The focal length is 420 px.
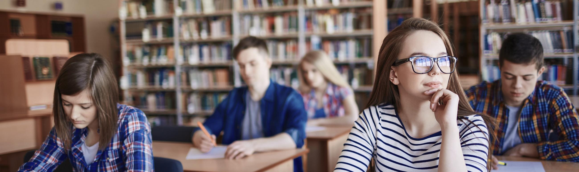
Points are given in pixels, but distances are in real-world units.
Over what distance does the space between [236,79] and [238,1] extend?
1064mm

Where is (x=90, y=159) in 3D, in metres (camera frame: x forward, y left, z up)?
(1.63, 0.78, -0.29)

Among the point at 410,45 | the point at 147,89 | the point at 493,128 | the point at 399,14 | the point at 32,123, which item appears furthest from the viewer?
the point at 147,89

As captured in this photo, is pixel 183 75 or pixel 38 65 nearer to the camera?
pixel 38 65

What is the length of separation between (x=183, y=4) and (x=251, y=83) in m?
3.97

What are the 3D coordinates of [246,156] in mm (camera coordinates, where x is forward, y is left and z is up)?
(1965, 204, -333)

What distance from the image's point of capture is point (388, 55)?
1277mm

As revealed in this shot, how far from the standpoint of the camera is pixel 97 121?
164cm

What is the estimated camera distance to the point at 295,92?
2412mm

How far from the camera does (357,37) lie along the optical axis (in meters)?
5.14

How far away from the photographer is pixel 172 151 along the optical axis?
2.16 metres

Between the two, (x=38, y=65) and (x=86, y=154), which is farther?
(x=38, y=65)

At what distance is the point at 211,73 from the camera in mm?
5895

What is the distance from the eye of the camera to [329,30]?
5.05 m

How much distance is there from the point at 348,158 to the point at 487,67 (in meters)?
3.50

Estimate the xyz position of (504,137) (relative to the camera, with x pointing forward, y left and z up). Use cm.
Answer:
(197, -102, -25)

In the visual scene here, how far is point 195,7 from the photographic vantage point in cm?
589

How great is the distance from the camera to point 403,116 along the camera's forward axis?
131 cm

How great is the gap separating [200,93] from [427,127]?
5.27 m

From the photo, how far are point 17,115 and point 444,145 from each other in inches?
124

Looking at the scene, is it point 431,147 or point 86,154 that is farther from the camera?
point 86,154

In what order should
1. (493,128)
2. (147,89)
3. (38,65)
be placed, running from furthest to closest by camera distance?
(147,89) > (38,65) > (493,128)

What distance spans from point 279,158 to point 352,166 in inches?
27.0
